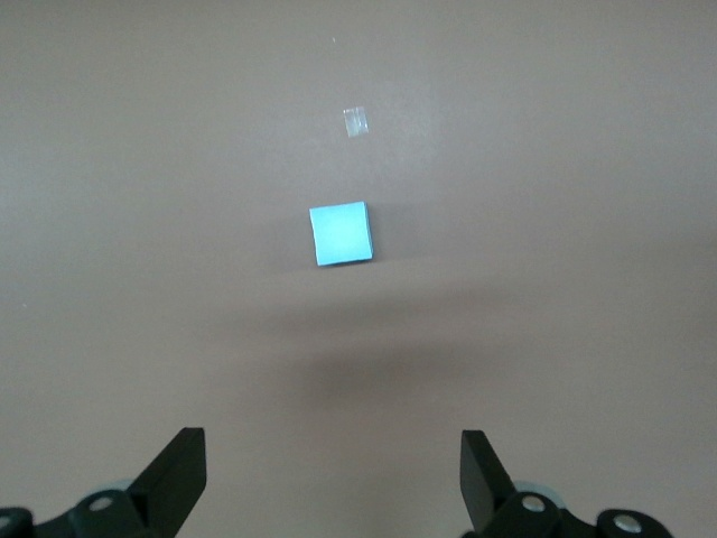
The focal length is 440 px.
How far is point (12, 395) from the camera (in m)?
0.572
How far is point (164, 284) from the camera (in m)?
0.538
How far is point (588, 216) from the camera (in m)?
0.507
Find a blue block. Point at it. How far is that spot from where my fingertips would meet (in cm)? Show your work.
Where the fingertips would meet: at (334, 438), depth ≈ 16.4 cm
Blue block: at (342, 234), depth ≈ 45.9 cm
Ahead = object depth - fingertip depth = 45.9 - 16.4 = 29.5 cm
Right of the fingertips ≈ -1.0 cm
Down from the fingertips ≈ -10.3 cm
Total distance = √(ahead² + right² + down²) = √(29.5² + (-1.0)² + (-10.3)²) = 31.3 cm
